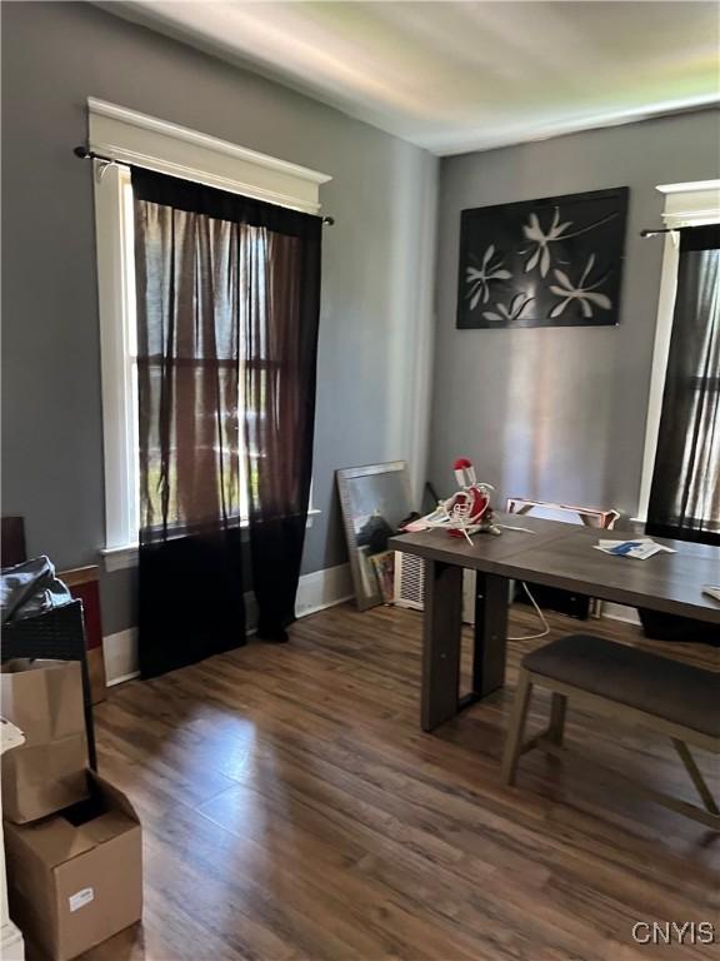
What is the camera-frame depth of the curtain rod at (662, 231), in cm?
360.9
